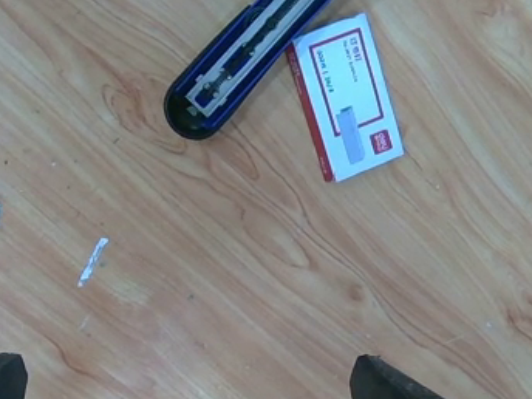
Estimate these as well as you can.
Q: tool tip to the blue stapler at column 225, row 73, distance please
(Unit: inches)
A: 6.0
